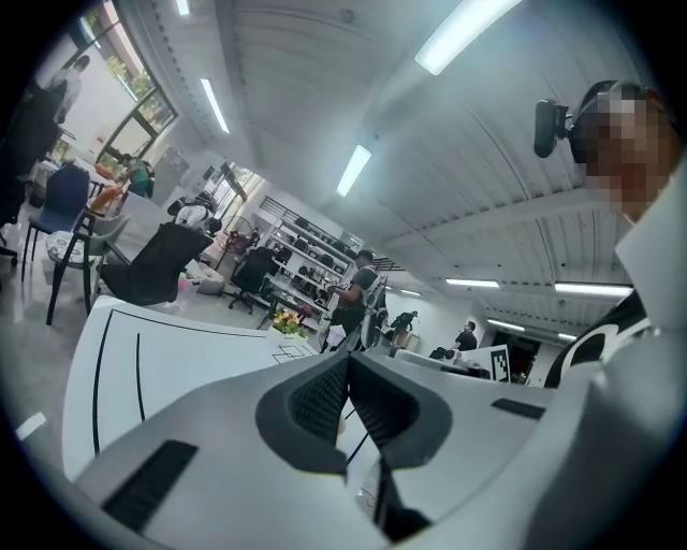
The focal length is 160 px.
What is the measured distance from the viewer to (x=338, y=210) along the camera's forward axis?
3.85 m

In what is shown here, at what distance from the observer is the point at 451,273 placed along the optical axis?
3.73m

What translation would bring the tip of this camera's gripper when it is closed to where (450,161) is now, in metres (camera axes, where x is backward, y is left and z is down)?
(-1.303, -1.160, -1.326)

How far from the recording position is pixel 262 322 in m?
2.33

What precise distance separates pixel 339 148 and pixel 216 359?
2.71 meters

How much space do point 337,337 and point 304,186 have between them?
3.80m

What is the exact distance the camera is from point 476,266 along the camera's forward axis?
292.4 centimetres

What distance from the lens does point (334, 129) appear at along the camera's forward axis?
173.1 centimetres

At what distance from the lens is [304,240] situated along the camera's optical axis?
3.50 m

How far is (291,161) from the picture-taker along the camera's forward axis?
109.90 inches

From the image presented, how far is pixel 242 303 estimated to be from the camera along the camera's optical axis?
2.56 meters

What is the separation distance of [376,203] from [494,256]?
2396 millimetres

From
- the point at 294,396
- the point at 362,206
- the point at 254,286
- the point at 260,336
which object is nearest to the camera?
the point at 294,396

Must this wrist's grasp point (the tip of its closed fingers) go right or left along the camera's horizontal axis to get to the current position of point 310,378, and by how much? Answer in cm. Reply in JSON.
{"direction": "left", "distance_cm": 2.5}

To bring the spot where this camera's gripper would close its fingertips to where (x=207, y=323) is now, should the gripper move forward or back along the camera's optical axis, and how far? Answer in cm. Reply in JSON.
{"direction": "forward", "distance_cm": 31.6}

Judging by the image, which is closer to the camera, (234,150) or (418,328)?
(234,150)

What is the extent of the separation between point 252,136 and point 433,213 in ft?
12.01

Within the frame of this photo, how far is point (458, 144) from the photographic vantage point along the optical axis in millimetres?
1173

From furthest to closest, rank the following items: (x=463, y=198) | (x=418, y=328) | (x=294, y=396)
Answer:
(x=418, y=328) > (x=463, y=198) > (x=294, y=396)

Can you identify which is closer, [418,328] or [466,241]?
[466,241]

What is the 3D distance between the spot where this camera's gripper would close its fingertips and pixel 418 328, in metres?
5.97

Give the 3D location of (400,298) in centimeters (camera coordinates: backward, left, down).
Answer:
(-602.2, -211.3, 88.7)

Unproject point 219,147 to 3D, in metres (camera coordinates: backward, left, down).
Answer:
(-2.891, 3.254, -3.287)

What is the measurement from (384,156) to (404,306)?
5133 mm

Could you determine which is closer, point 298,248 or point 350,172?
point 350,172

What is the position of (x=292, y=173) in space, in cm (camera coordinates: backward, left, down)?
(-318.1, 119.0, -226.9)

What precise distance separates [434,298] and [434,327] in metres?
1.00
